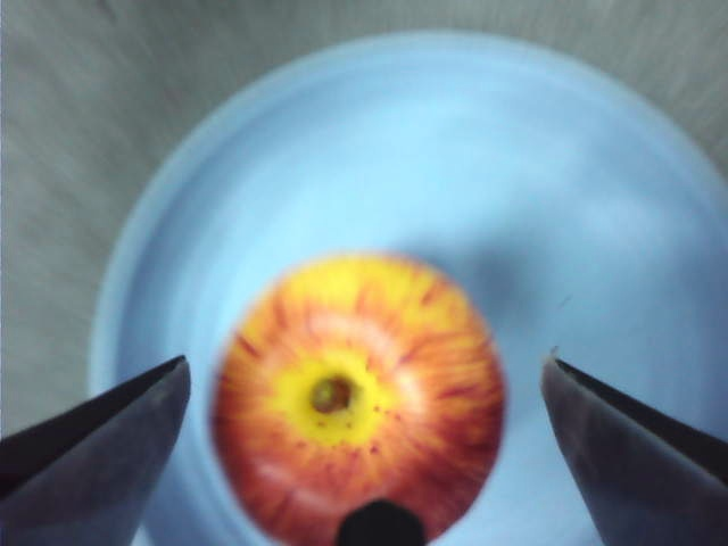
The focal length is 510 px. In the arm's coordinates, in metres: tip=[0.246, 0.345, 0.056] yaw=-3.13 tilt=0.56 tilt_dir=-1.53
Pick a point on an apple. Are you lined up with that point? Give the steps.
Apple: pixel (356, 408)
Spot straight below the gripper: (372, 370)
Error right in the image ~ -0.003 m
Error up in the image ~ -0.008 m
Image right, in the arm's axes = (cos(yaw), sin(yaw)) = (cos(-3.13), sin(-3.13)) = (-1.000, -0.012)
Image up, in the arm's axes = (-sin(yaw), cos(yaw)) = (0.012, -1.000)
Move = error right * image right + error up * image up = -0.003 * (-1.000, -0.012) + (-0.008) * (0.012, -1.000) = (0.003, 0.008) m
New position = tip + move = (0.246, 0.345) + (0.003, 0.008) = (0.249, 0.353) m
Distance to move = sqrt(0.003**2 + 0.008**2) = 0.009 m
Lined up (within 0.02 m)? 0.009 < 0.02, so yes
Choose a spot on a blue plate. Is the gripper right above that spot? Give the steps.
Blue plate: pixel (499, 160)
Spot straight below the gripper: (372, 370)
Error right in the image ~ 0.043 m
Error up in the image ~ 0.074 m
Image right, in the arm's axes = (cos(yaw), sin(yaw)) = (cos(-3.13), sin(-3.13)) = (-1.000, -0.012)
Image up, in the arm's axes = (-sin(yaw), cos(yaw)) = (0.012, -1.000)
Move = error right * image right + error up * image up = 0.043 * (-1.000, -0.012) + 0.074 * (0.012, -1.000) = (-0.042, -0.075) m
New position = tip + move = (0.246, 0.345) + (-0.042, -0.075) = (0.204, 0.270) m
Distance to move = sqrt((-0.042)**2 + (-0.075)**2) = 0.086 m
Lined up (within 0.02 m)? 0.086 >= 0.02, so no
